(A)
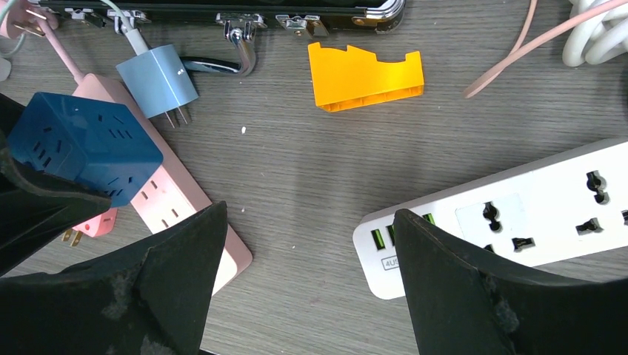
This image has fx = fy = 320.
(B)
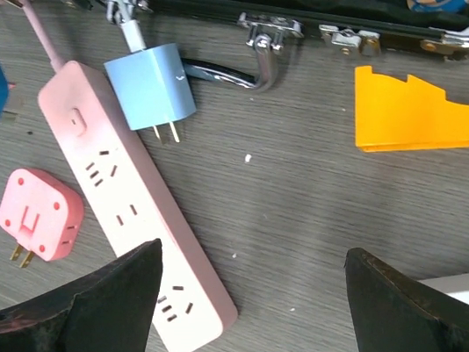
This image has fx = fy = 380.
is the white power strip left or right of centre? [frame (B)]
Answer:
Left.
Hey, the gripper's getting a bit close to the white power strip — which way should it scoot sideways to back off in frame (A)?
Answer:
Left.
